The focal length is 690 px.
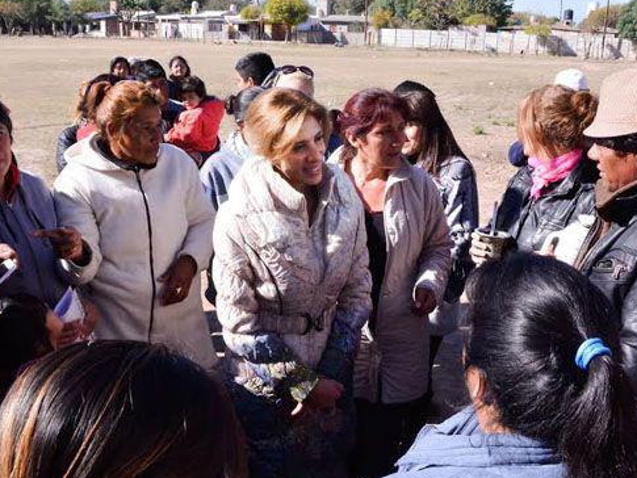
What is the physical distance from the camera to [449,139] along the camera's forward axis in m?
4.10

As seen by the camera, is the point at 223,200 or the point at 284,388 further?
the point at 223,200

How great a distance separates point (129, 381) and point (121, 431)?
91mm

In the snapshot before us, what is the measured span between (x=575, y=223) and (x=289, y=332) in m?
1.26

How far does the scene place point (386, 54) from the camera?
48285mm

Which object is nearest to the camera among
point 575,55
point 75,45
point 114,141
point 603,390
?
point 603,390

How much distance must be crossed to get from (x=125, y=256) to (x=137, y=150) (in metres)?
0.49

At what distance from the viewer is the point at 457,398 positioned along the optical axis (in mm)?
4410

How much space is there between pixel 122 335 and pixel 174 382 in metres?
2.16

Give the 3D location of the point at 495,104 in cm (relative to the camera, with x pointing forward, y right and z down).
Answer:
(1945, 503, -381)

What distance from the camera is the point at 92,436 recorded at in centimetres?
110

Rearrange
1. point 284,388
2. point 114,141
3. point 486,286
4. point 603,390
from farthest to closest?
point 114,141 > point 284,388 > point 486,286 > point 603,390

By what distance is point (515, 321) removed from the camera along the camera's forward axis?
56.6 inches

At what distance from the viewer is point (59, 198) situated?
3.11 metres

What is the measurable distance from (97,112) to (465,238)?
1.99 metres

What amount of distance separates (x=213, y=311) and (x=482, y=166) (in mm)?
6921

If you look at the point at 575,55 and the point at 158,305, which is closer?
the point at 158,305

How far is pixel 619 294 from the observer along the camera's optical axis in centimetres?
224

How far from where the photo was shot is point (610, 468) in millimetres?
1306

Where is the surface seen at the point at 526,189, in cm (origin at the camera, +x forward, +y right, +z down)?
(361, 109, -26)

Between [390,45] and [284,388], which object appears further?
[390,45]

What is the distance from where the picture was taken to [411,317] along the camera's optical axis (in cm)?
325

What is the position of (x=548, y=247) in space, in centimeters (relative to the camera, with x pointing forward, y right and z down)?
(280, 94, 3)
